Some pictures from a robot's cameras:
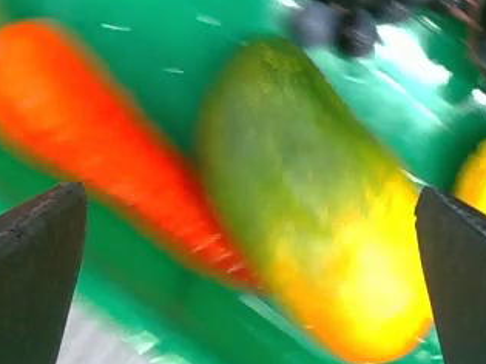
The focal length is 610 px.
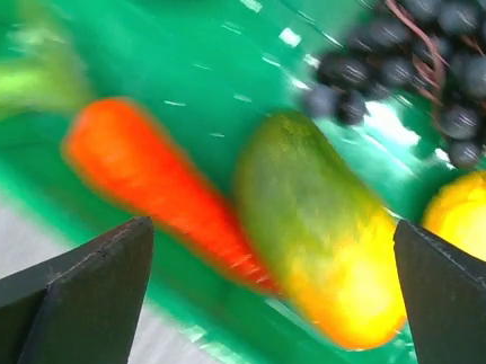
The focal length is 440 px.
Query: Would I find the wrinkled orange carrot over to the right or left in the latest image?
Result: left
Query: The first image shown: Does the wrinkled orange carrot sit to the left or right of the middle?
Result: left
